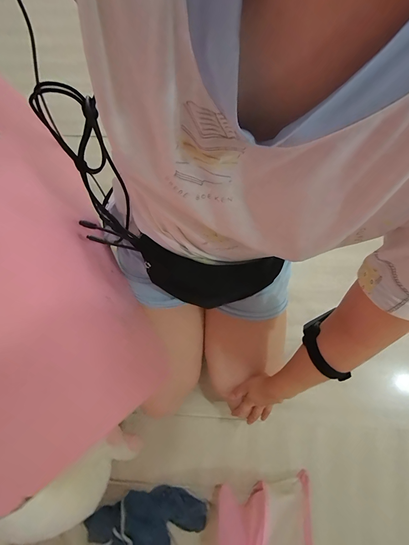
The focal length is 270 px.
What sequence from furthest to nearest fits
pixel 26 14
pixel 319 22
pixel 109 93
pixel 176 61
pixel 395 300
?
pixel 26 14, pixel 395 300, pixel 109 93, pixel 176 61, pixel 319 22

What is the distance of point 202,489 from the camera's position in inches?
25.91

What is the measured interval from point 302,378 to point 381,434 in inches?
16.76

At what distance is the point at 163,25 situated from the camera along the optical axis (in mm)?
153

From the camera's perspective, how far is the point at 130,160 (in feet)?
0.77

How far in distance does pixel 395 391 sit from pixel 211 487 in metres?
0.53

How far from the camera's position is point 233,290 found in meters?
0.42

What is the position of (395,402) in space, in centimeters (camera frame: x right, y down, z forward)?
(48.7, 33.2, 68.0)

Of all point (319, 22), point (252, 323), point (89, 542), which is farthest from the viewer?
point (89, 542)

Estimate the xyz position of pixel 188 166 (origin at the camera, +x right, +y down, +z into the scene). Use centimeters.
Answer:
(-1.4, -9.1, 22.9)

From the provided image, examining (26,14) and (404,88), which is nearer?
(404,88)

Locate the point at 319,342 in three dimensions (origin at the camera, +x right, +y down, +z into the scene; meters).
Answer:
(0.163, 0.099, 0.379)

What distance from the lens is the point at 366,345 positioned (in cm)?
33.2

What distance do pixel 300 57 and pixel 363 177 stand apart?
0.284 ft

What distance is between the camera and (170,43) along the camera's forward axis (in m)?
0.16

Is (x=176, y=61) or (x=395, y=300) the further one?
(x=395, y=300)

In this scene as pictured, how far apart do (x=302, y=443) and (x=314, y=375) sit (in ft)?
1.25

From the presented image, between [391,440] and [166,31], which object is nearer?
[166,31]

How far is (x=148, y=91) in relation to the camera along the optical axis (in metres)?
0.18

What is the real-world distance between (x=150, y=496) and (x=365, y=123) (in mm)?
834

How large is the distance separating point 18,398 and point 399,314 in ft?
1.22

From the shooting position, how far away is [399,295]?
23.9 cm

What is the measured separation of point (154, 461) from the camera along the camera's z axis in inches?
27.32
